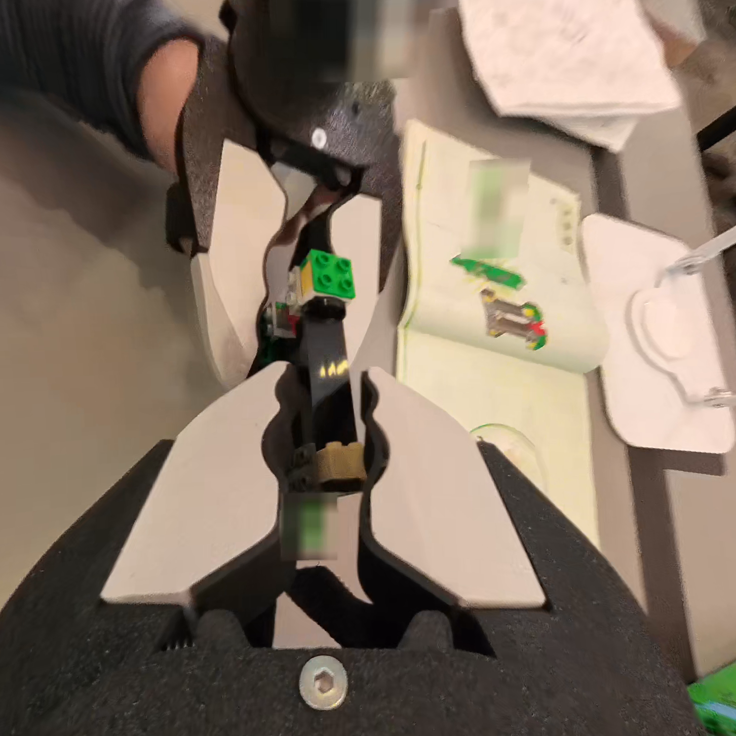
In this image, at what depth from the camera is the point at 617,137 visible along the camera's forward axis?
0.461m

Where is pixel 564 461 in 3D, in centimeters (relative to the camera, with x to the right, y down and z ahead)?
(15.0, 7.4, 32.9)

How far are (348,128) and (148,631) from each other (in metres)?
0.181

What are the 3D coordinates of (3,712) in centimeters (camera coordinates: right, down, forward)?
(-4.4, 4.2, 4.2)

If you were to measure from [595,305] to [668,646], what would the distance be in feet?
0.887

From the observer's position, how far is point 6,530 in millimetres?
168

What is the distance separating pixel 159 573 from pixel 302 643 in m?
0.189

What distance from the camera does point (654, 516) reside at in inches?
13.94

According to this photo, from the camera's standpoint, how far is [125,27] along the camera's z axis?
7.37 inches

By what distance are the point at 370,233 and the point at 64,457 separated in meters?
0.184

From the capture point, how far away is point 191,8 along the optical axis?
0.305 m

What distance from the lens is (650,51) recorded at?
0.459 meters

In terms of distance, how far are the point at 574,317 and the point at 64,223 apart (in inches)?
14.11

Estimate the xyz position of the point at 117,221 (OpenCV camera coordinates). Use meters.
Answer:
(-0.149, -0.086, 0.235)

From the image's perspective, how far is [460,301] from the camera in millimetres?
308

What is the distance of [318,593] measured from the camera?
6.88 inches

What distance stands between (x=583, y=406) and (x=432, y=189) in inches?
8.56

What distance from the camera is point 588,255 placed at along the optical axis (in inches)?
16.34
